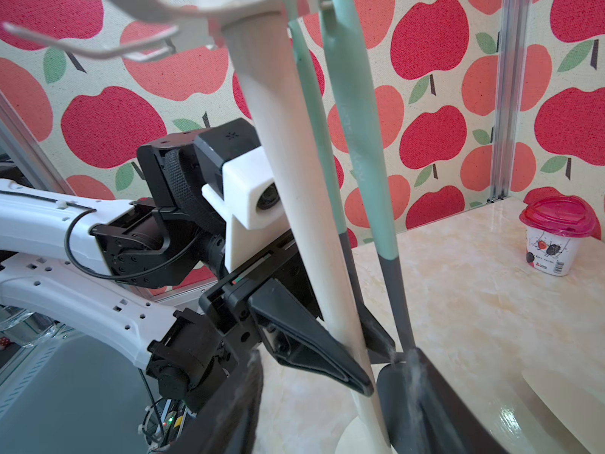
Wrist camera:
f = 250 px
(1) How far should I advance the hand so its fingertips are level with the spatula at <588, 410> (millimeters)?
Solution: Along where the gripper points, the separation between its tips and the spatula at <588, 410> is 113 mm.
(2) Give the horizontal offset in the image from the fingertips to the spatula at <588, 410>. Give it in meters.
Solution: The lateral shift required before the jaws line up with the spatula at <588, 410> is 0.30 m to the right.
